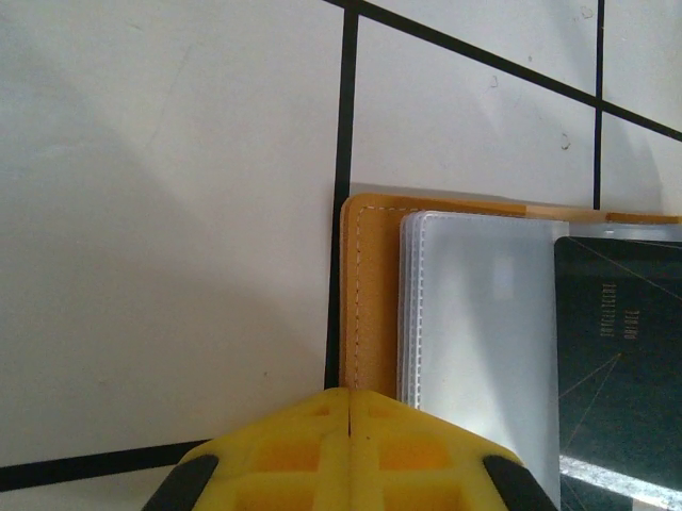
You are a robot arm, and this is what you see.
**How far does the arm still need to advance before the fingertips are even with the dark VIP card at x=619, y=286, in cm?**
2.5 centimeters

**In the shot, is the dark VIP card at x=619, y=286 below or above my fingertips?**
above

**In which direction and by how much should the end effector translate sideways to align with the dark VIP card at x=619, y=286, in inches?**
right by 2.8 inches

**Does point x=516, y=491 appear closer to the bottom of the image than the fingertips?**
yes

